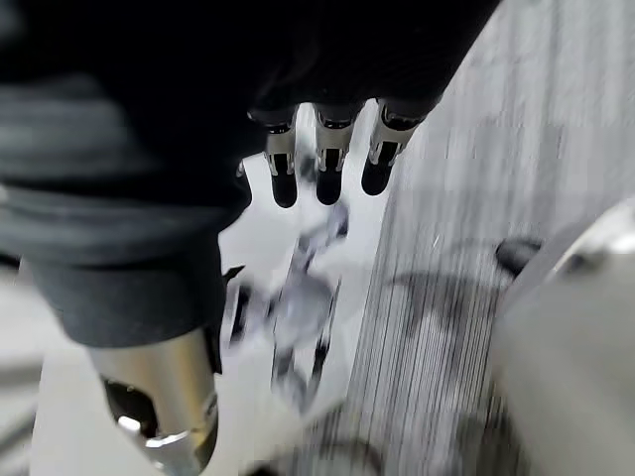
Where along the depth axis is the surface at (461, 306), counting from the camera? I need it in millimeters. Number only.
531
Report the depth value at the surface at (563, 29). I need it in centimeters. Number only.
48.2
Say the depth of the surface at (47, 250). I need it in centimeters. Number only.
4.9
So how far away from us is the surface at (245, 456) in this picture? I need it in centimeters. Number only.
34.4
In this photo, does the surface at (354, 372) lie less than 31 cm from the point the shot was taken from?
No.
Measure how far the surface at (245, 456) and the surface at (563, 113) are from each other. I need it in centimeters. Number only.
67.9
